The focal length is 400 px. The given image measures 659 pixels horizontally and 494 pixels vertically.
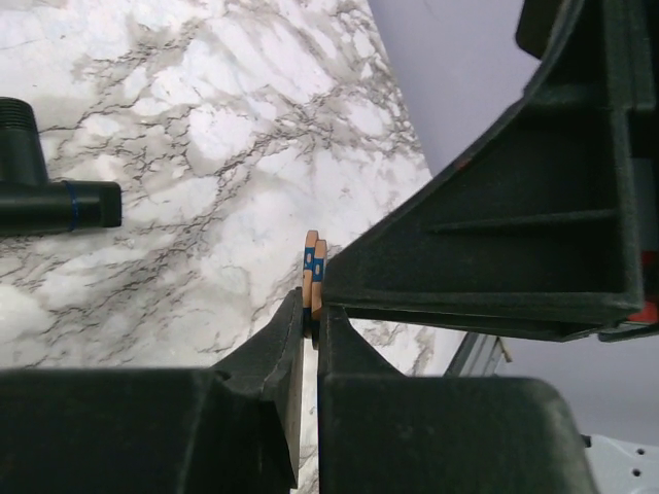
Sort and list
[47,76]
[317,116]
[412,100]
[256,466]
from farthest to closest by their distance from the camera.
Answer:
[412,100], [317,116], [47,76], [256,466]

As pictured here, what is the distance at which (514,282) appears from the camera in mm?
106

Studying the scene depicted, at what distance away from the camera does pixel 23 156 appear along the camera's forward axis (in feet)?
0.60

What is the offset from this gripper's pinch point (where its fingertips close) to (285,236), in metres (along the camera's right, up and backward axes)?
(-0.033, 0.032, -0.190)

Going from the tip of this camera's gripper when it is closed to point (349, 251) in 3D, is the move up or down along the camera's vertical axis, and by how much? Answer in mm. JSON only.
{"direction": "up", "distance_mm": 19}

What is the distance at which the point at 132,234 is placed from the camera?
0.24 metres

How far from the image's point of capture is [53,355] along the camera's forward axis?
191 mm

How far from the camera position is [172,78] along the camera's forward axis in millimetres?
284

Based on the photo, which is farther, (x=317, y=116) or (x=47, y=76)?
(x=317, y=116)

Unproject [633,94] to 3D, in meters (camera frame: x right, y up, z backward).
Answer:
(0.075, 0.039, -0.100)

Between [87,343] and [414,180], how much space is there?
0.47 metres

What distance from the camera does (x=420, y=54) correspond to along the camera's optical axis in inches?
23.53

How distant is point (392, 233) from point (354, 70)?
1.479ft

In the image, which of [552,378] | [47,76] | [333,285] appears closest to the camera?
[333,285]

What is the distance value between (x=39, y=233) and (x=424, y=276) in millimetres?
193

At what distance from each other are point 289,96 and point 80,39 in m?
0.19

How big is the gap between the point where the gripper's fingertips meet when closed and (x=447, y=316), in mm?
50

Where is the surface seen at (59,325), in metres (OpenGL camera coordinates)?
(-0.134, -0.036, -0.196)

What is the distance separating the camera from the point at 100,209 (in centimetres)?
20.2

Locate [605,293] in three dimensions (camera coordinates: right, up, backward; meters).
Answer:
(0.061, -0.009, -0.089)

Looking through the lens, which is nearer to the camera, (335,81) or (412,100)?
(335,81)

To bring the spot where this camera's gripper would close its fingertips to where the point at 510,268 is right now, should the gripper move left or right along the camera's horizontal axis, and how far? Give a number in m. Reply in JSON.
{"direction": "right", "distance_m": 0.054}

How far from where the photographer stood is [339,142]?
439 mm

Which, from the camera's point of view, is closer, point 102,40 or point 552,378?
point 102,40

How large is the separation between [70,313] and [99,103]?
12.5 cm

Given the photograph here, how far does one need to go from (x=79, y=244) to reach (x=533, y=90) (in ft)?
0.72

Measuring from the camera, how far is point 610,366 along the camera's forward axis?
2.001 ft
